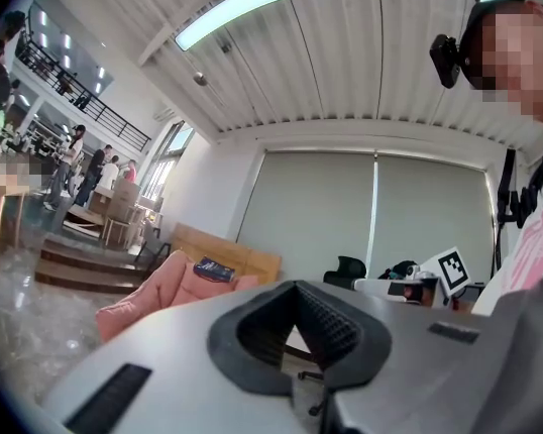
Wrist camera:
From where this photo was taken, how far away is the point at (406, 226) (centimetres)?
Depth: 126.4 centimetres.

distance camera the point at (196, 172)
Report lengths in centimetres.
280.2 centimetres from the camera.

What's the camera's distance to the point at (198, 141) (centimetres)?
It's roughly 321.0 centimetres from the lens.

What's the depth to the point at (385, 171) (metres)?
About 1.511 metres from the camera.

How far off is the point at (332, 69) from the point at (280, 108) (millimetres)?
Roughly 904 millimetres.

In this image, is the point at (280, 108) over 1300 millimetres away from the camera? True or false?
True

